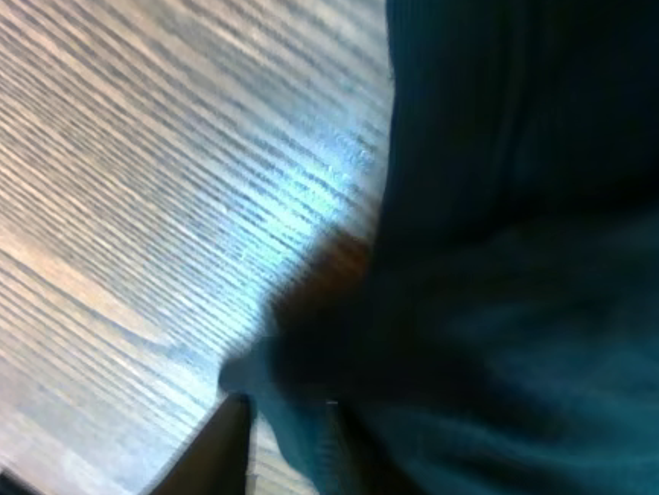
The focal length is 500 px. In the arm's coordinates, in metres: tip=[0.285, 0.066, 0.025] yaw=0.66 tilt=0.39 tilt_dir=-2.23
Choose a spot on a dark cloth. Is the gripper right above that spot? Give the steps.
Dark cloth: pixel (541, 358)
Where the gripper would land: (335, 319)
Offset right in the picture ~ 0.044 m
Offset up in the picture ~ 0.006 m (as if seen from straight overhead; perspective puts the point's pixel below the landing spot)
Picture right, in the arm's axes = (cos(yaw), sin(yaw)) = (cos(0.66), sin(0.66)) = (0.790, 0.613)
Picture up, in the arm's axes = (-sin(yaw), cos(yaw)) = (-0.613, 0.790)
Move = offset right * picture right + offset up * picture up = 0.044 * (0.790, 0.613) + 0.006 * (-0.613, 0.790) = (0.031, 0.032) m
New position = tip + move = (0.285, 0.066) + (0.031, 0.032) = (0.316, 0.098) m
Distance to move = sqrt(0.031**2 + 0.032**2) = 0.045 m
Lined up (within 0.02 m)? 0.045 >= 0.02, so no
